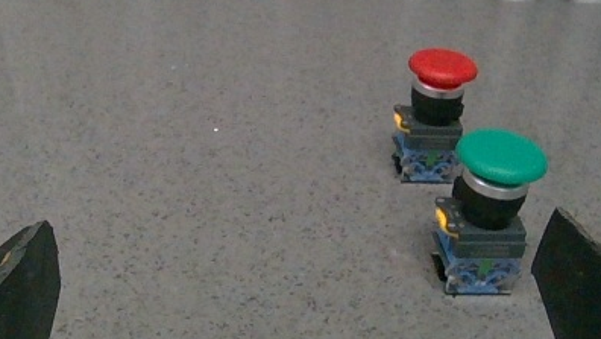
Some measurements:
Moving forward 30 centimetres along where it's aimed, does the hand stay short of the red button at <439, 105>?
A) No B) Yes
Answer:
A
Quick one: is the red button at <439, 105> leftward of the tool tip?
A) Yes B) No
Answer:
B
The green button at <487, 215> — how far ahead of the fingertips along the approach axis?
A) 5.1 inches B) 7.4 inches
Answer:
A
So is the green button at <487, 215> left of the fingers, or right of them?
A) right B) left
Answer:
A
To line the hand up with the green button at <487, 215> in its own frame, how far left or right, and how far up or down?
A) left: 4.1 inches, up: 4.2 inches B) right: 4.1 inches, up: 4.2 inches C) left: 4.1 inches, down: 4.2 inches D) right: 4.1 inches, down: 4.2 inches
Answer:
D
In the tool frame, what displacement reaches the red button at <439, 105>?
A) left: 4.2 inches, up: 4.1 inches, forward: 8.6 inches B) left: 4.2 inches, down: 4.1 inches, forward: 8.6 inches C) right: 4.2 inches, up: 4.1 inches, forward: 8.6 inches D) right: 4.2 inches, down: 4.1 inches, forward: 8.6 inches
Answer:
D
